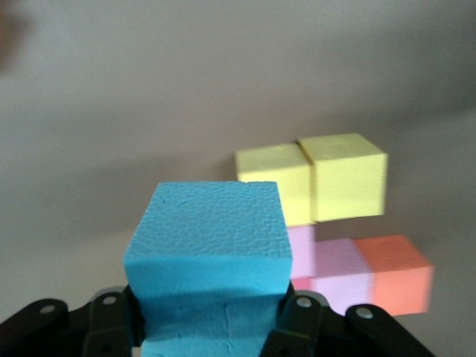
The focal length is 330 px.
I'm curious how wide the yellow block at pixel column 349, row 170 is. (Unit: m) A rough figure will do.
I'd put it at 0.06m.
which one closer to camera, the orange block at pixel column 403, row 273 or the yellow block at pixel column 349, row 170?
The yellow block is closer to the camera.
distance from camera to the purple block at pixel column 344, row 279? (Unit: m) A rough figure will do.
That's 0.32m.
